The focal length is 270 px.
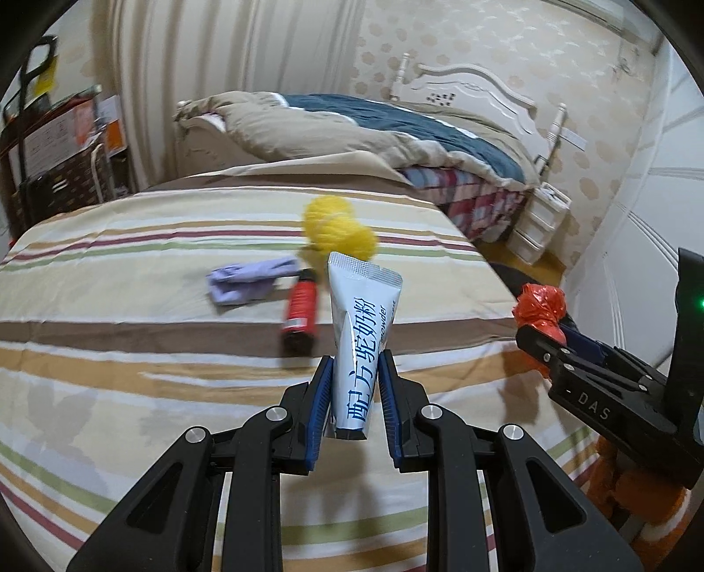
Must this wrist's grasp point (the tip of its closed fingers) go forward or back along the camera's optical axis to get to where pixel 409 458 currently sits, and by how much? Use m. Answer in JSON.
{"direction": "back", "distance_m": 0.067}

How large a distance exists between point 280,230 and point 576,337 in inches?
11.91

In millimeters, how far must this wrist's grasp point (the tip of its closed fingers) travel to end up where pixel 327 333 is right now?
68

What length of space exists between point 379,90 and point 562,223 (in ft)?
6.86

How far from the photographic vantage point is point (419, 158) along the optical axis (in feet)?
1.85

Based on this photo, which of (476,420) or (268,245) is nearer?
(476,420)

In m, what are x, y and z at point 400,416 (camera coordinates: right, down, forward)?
(0.015, 0.037, 0.077)

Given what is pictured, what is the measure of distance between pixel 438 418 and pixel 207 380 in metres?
0.14

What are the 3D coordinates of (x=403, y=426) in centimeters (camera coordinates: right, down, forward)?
(1.5, 3.9, 7.3)

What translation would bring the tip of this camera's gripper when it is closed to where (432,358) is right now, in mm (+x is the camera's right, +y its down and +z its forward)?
(60, 13, 65)

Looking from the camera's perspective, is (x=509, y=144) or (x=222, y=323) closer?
(x=222, y=323)

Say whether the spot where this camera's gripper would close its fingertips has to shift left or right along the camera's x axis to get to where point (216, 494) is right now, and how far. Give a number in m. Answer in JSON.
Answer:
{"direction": "left", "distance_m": 0.039}

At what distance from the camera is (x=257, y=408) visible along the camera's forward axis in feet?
0.48

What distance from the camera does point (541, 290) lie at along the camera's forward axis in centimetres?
17.7

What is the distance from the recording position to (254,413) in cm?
14.3

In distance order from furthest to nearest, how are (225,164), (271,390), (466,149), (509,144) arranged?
1. (509,144)
2. (225,164)
3. (466,149)
4. (271,390)

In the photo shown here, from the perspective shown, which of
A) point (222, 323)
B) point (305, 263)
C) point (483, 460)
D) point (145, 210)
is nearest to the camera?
point (483, 460)

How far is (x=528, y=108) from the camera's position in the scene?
1362 mm

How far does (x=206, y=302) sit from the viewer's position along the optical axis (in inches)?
7.57

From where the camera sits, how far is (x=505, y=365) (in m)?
0.20

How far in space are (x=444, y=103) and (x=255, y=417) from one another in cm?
259.3

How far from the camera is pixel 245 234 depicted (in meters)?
0.26

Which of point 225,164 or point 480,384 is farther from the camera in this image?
point 225,164

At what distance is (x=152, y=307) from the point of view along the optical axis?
0.576 ft

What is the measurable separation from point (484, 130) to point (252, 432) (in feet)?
6.69

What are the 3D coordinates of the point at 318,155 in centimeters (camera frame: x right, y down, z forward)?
(-6.4, -25.5, 44.3)

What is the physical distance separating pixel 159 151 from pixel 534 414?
6.885 feet
